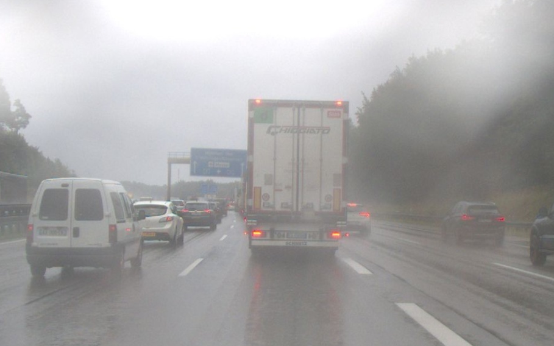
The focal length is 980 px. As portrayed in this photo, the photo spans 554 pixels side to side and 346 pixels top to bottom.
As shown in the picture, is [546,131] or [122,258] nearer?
[122,258]

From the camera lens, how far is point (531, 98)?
67.9m

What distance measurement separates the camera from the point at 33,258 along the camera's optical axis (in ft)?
61.4

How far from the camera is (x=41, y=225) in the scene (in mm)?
18722

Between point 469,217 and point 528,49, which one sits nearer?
point 469,217

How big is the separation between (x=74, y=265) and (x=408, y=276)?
30.9 ft

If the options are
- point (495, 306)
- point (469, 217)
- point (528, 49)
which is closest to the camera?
point (495, 306)

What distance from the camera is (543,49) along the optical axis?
6405 centimetres

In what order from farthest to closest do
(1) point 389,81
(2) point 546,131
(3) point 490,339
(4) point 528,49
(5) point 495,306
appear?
1. (2) point 546,131
2. (4) point 528,49
3. (1) point 389,81
4. (5) point 495,306
5. (3) point 490,339

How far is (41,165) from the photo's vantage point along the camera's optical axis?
18.7m

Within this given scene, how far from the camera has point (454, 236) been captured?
1445 inches

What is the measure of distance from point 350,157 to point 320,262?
8.78 feet

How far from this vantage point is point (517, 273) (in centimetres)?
2118

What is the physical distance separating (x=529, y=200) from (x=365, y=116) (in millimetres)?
40732

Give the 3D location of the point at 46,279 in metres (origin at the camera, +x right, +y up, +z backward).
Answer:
(-4.34, -1.91, -18.67)

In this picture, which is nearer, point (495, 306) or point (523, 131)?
point (495, 306)

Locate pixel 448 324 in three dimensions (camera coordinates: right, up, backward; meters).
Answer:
(2.13, -1.79, -12.10)

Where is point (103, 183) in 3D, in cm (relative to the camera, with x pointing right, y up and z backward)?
(-329, -19, -1887)

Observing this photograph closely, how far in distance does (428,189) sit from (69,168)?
9.90m

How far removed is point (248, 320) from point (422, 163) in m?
5.84

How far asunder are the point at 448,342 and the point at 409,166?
14.5 m

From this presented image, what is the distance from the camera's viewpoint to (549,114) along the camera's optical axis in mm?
67824

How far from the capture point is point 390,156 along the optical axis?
2500 centimetres
